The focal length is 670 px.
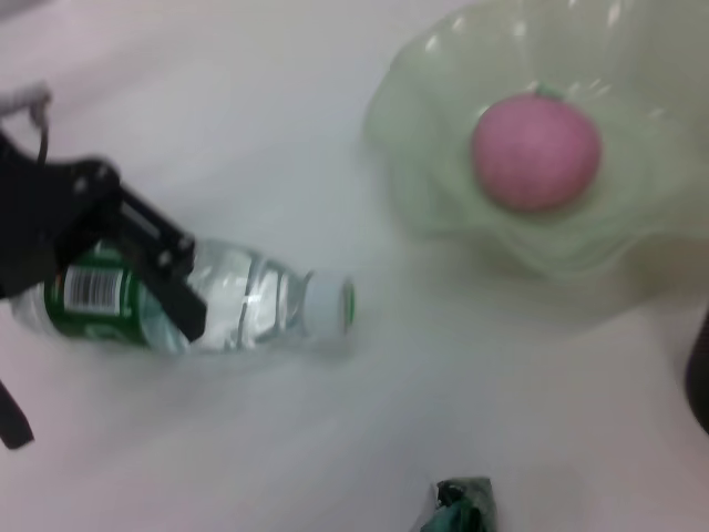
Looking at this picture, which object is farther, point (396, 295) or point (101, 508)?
point (396, 295)

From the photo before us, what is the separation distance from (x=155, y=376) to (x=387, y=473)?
0.137m

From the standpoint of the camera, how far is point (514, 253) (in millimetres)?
358

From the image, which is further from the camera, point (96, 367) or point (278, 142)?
point (278, 142)

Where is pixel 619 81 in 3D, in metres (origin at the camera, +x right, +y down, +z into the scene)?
(0.157, -0.114, 0.414)

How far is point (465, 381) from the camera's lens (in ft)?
1.057

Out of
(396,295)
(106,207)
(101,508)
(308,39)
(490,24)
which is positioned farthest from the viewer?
(308,39)

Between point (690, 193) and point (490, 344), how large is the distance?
0.444 feet

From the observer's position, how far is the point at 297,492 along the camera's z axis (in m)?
0.304

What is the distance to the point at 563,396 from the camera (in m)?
0.309

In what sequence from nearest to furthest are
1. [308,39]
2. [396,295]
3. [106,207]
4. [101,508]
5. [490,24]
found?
[106,207] → [101,508] → [396,295] → [490,24] → [308,39]

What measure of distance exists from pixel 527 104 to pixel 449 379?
14.6 centimetres

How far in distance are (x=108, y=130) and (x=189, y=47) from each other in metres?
0.106

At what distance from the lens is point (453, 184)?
389 millimetres

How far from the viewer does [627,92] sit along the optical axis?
41.1 centimetres

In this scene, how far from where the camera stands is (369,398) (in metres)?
0.326

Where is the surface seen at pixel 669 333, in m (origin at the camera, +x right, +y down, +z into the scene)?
(0.145, 0.031, 0.319)

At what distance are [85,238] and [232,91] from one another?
1.029 ft

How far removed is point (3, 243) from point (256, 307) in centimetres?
14.0

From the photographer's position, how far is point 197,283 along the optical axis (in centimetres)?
32.5

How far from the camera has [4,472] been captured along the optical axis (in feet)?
1.106

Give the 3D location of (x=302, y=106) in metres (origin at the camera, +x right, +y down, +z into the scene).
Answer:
(-0.042, -0.115, 0.479)

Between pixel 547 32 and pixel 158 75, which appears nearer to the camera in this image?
pixel 547 32
